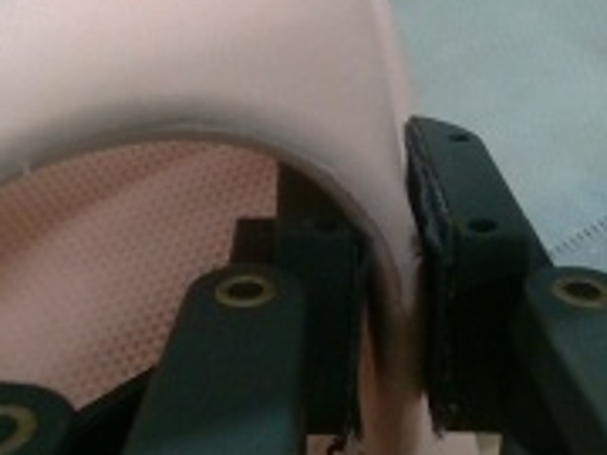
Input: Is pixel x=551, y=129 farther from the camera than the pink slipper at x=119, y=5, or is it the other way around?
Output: pixel x=551, y=129
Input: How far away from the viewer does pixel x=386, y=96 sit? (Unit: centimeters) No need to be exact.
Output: roughly 10 centimeters
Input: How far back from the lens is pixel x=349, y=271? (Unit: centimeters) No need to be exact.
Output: roughly 8 centimeters
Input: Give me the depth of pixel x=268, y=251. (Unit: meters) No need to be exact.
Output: roughly 0.09 meters
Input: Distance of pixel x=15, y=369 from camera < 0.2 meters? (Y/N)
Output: Y
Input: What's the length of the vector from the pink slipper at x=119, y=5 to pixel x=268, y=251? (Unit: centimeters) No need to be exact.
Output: roughly 4 centimeters
